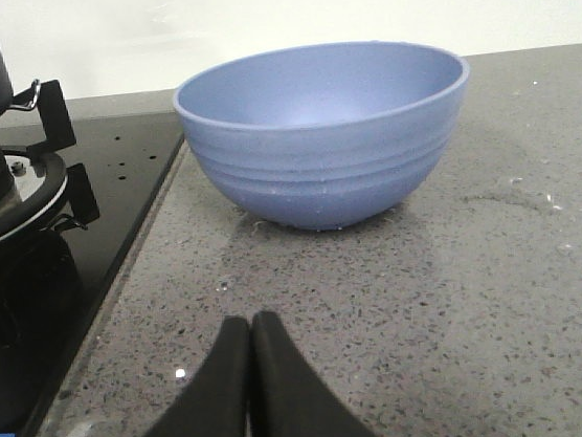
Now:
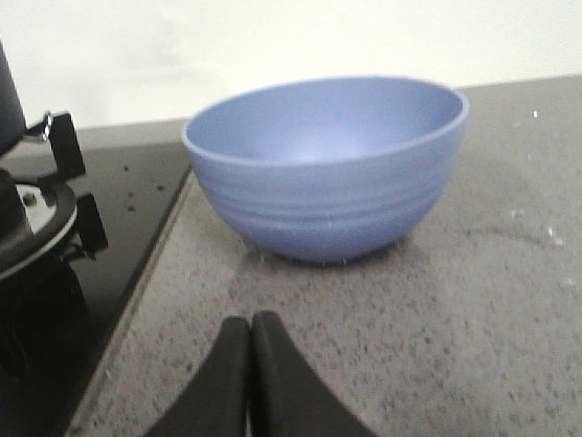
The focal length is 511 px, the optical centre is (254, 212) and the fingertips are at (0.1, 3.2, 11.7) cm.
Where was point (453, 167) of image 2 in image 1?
[451, 134]
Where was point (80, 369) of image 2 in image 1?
[70, 334]
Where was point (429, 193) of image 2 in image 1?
[427, 157]
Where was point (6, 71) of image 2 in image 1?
out of view
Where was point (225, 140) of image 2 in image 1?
[218, 106]
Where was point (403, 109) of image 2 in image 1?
[402, 74]
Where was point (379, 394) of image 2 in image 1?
[373, 356]
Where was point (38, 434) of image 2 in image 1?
[27, 398]
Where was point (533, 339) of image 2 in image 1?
[530, 302]
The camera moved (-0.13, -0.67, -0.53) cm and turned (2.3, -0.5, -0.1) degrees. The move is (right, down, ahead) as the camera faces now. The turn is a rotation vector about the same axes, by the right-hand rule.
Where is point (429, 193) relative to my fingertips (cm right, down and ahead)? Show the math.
Match in image 1: (427, 157)
Lens distortion: small
With the camera's turn undone = (427, 157) rotated by (-2.3, 0.5, 0.1) degrees = (431, 178)
Shift in y = 178 - 193 = -15 px
Pixels from centre = 178 - 212 = -34 px
Depth = (focal length * move down - pixels from centre * move ahead) / shift = (511 * (-0.67) - (-34) * (-0.53)) / (-15) = (-342.37 - 18.02) / (-15) = -360.39 / (-15) = 24.0 cm
Right of the camera = (x - centre x) * depth / focal length = (429 - 254) * 24.0 / 511 = 8.2 cm
Down from the camera = (y - centre y) * depth / focal length = (193 - 212) * 24.0 / 511 = -0.9 cm
Offset = (right, down, depth) - fingertips = (8.2, -0.9, 24.0) - (0.1, 3.2, 11.7) = (8.1, -4.1, 12.3) cm
Between the fingers? no
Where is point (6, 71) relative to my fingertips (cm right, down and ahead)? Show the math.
Match in image 1: out of view, so can't triangulate
Estimated depth ≈ 30.2 cm
Right of the camera ≈ -14.5 cm
Down from the camera ≈ -8.2 cm
Offset = (right, down, depth) - fingertips = (-14.5, -8.2, 30.2) - (0.1, 3.2, 11.7) = (-14.6, -11.4, 18.5) cm
Between the fingers? no
